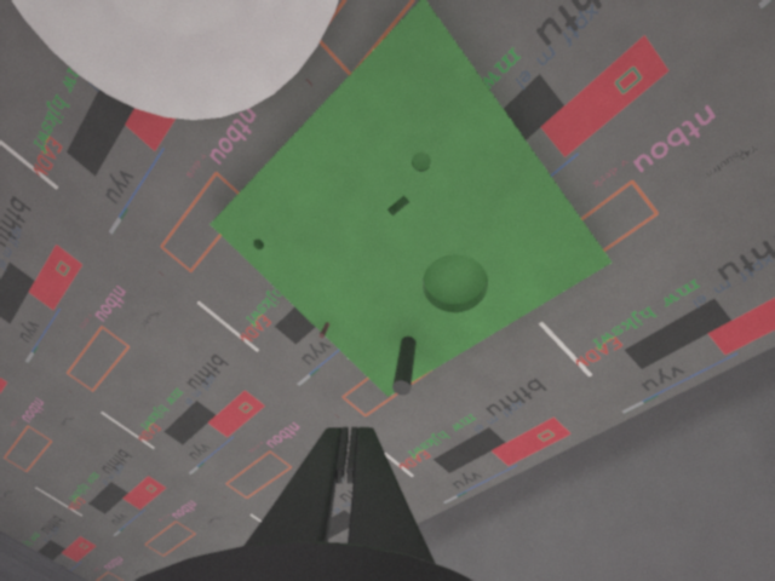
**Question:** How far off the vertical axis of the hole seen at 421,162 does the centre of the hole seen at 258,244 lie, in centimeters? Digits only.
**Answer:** 13.8

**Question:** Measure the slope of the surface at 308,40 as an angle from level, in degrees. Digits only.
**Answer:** 10

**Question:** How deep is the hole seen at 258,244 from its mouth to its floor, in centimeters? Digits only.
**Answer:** 1.0

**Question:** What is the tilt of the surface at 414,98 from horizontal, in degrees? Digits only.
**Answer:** 0

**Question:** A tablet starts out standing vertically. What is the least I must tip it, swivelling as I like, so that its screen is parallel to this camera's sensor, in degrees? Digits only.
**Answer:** 62

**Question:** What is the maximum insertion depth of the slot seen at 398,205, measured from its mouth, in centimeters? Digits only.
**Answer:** 1.2

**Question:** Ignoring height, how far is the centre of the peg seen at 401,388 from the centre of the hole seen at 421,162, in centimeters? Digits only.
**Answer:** 14.4

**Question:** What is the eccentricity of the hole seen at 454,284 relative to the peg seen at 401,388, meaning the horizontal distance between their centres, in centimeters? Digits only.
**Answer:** 6.5

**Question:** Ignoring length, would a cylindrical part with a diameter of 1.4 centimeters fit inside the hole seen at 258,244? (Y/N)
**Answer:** N

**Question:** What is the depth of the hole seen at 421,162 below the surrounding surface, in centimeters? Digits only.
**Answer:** 0.5

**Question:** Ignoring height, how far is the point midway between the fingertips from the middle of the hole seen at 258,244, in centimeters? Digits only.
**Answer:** 11.4

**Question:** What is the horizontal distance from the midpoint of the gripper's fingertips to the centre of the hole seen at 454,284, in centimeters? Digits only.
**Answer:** 5.4

